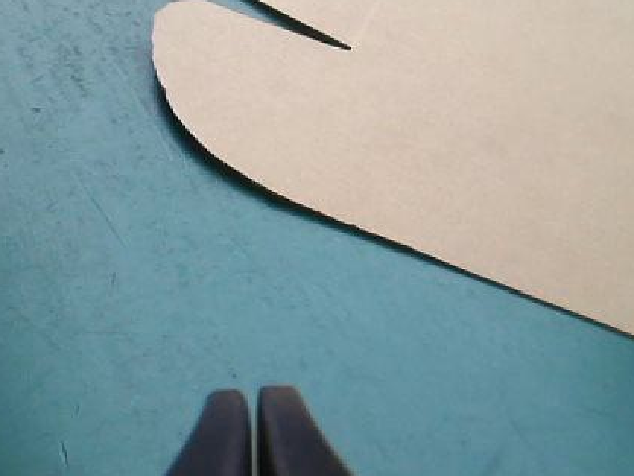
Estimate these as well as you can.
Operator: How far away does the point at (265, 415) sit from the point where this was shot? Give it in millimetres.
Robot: 104
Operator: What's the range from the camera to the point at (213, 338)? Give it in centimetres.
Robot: 28.0
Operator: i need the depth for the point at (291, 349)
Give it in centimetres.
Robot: 28.2
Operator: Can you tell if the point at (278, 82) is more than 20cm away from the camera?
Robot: yes
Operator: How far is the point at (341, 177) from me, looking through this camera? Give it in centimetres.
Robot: 33.5
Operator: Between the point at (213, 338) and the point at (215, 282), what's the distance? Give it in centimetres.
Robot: 2.5
